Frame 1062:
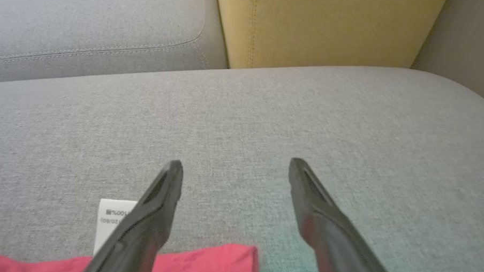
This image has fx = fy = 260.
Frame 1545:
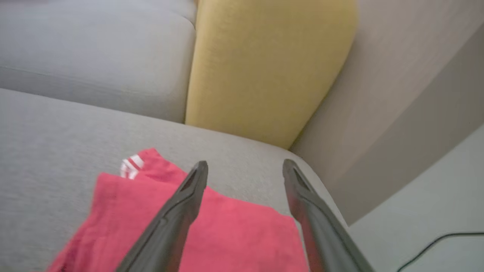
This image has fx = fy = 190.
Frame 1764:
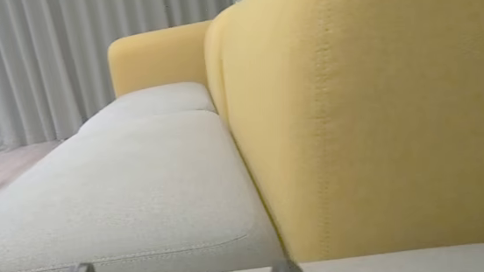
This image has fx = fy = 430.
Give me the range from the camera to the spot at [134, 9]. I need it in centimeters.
363.0 cm
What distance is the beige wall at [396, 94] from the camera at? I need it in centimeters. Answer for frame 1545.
32.1 cm
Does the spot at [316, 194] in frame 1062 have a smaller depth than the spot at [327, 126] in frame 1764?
yes
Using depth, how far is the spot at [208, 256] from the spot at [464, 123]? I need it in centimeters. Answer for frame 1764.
31.4 cm
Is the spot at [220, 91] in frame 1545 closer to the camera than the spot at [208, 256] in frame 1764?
yes
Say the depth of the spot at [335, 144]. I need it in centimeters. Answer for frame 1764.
49.0 cm
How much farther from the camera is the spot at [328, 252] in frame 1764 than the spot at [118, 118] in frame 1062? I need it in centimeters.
29.4 cm
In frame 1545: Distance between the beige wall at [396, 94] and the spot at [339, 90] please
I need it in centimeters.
12.3 cm
